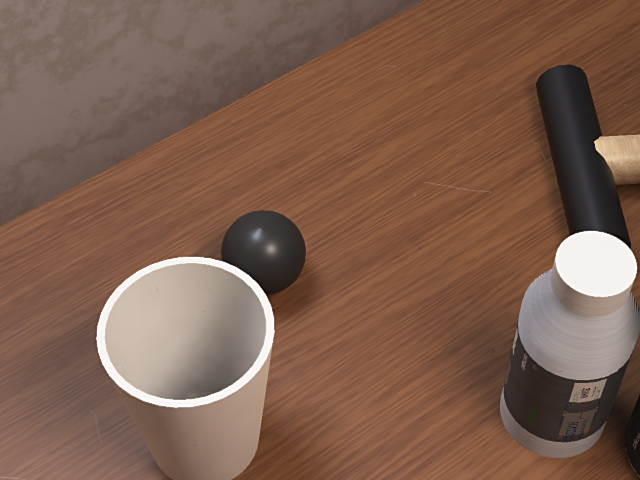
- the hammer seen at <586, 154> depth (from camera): 607 mm.
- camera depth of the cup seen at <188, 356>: 536 mm.
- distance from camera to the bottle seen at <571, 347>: 474 mm.
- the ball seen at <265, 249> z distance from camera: 562 mm.
